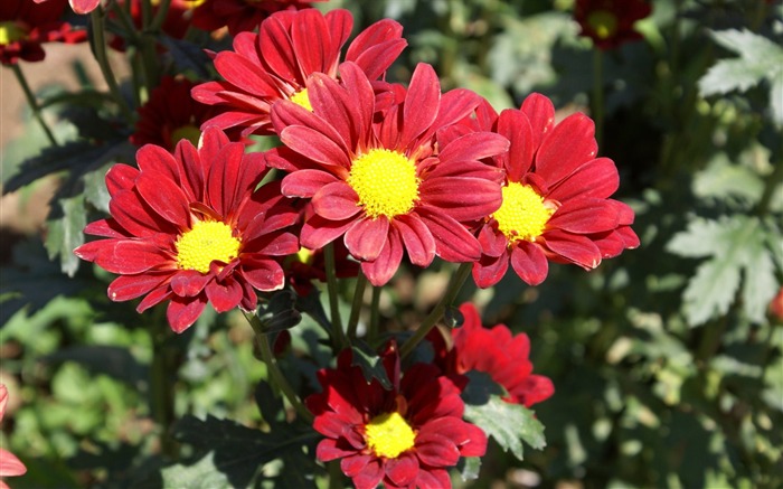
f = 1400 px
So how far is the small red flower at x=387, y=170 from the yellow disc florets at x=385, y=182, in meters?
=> 0.004 meters
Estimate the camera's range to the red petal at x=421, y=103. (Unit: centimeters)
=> 33.4 centimeters
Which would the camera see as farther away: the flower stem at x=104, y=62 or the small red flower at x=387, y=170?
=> the flower stem
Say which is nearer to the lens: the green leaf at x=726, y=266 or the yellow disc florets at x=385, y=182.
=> the yellow disc florets
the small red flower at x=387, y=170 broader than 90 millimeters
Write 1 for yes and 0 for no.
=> 0
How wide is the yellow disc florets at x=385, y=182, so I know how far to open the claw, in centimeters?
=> 1.7 centimeters
